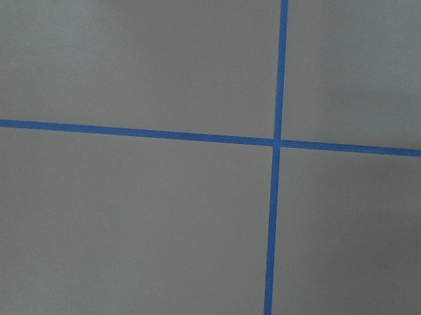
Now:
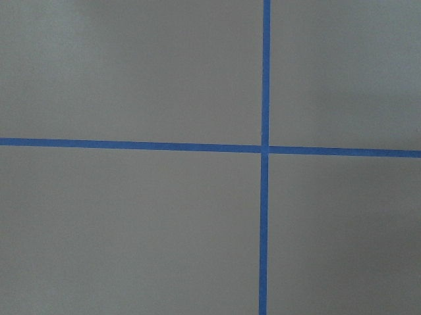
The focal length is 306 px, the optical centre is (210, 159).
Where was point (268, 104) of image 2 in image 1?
[282, 98]
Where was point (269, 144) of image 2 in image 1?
[281, 138]
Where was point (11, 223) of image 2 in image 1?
[21, 206]
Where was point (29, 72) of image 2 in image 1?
[45, 56]
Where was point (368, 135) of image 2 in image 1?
[380, 133]
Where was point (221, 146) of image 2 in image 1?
[233, 138]
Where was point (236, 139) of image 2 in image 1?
[249, 132]
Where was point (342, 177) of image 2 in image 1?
[352, 174]
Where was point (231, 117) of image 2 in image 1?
[244, 109]
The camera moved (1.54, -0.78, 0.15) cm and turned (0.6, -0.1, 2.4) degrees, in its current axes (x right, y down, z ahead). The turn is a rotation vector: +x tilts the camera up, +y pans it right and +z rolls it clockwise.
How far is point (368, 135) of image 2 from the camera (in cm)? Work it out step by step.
Match in image 1: (380, 133)
Lens distortion: small
With the camera's turn undone = (380, 133) rotated by (-0.6, 0.1, -2.4) degrees = (379, 129)
Disparity in x = 379 - 368 = 11 px
Pixels from centre = 379 - 210 = 169 px
Depth = (focal length * move right - pixels from centre * move ahead) / disparity = (306 * 1.54 - 169 * 0.15) / 11 = (471.24 - 25.35) / 11 = 445.89 / 11 = 40.5 cm
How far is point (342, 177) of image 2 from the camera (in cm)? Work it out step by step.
Match in image 1: (352, 174)
Lens distortion: small
With the camera's turn undone = (352, 174) rotated by (-0.6, 0.1, -2.4) degrees = (353, 171)
Disparity in x = 353 - 342 = 11 px
Pixels from centre = 353 - 210 = 143 px
Depth = (focal length * move right - pixels from centre * move ahead) / disparity = (306 * 1.54 - 143 * 0.15) / 11 = (471.24 - 21.45) / 11 = 449.79 / 11 = 40.9 cm
